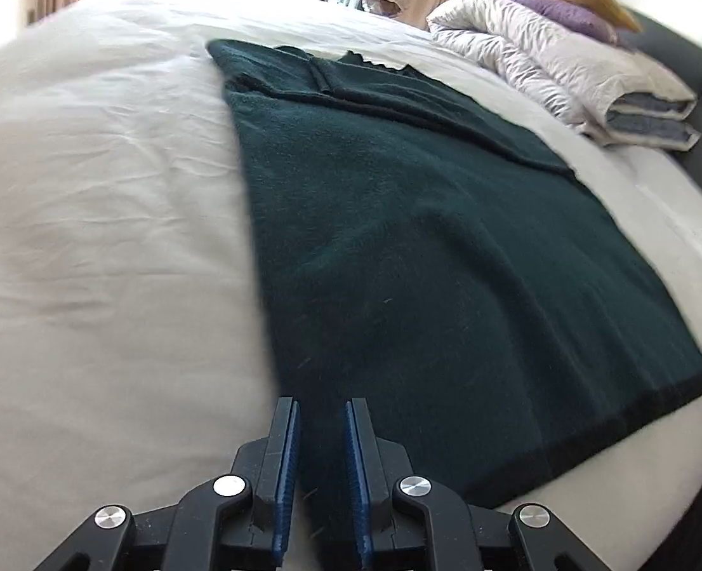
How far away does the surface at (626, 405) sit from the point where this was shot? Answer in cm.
Somewhere near 21.5 centimetres.
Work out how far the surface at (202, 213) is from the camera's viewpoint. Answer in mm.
Estimated at 208 millimetres.
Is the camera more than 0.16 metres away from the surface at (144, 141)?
Yes
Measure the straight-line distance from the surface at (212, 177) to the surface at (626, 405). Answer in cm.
Somewhere around 31.5 centimetres.
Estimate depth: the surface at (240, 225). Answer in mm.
Its depth is about 210 millimetres.
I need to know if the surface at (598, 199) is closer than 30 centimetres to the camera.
No
